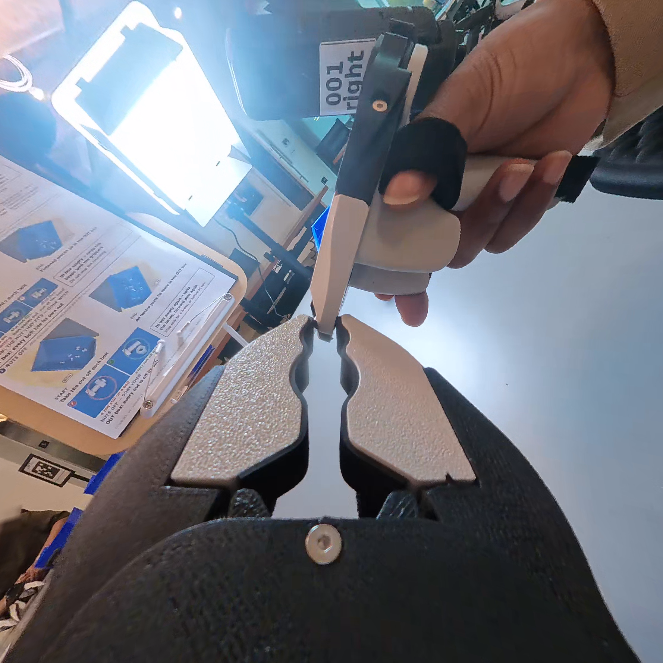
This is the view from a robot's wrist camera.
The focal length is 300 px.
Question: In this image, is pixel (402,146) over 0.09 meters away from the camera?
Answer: yes

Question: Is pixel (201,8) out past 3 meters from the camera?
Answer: yes

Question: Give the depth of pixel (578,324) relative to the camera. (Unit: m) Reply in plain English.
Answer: The depth of pixel (578,324) is 0.19 meters.

